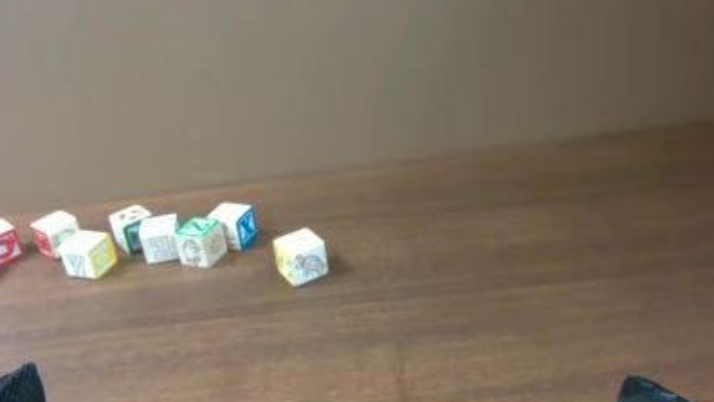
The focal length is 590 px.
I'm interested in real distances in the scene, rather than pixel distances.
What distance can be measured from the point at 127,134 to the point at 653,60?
0.562 m

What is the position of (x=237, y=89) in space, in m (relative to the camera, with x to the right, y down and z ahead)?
(-0.123, -0.114, 0.589)

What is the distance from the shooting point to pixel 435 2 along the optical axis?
0.577m

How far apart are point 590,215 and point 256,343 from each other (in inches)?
11.83

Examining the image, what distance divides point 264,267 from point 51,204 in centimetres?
29.7

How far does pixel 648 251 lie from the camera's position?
45.3 cm

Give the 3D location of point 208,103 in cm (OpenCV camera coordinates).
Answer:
(-15.3, -10.0, 59.2)

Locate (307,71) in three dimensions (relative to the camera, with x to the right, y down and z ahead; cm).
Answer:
(-5.1, -13.2, 59.1)

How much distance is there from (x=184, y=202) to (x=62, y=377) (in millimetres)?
253

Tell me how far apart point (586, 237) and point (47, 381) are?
1.347 ft

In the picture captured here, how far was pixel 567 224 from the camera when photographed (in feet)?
1.633

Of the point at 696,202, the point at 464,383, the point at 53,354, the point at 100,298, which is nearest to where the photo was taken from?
the point at 464,383

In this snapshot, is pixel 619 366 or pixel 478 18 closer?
pixel 619 366

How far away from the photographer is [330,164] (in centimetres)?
64.0

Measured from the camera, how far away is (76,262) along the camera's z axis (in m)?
0.479

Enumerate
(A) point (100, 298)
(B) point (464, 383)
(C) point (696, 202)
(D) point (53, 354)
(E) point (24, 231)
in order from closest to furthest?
1. (B) point (464, 383)
2. (D) point (53, 354)
3. (A) point (100, 298)
4. (C) point (696, 202)
5. (E) point (24, 231)

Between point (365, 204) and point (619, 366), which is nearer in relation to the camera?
point (619, 366)

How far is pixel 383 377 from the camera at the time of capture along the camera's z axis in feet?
1.174

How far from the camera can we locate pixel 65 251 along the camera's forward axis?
478 mm

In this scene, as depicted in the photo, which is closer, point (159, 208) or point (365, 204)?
point (365, 204)

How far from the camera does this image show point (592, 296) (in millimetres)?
410

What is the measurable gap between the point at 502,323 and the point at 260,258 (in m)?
0.205

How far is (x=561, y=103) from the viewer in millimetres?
642
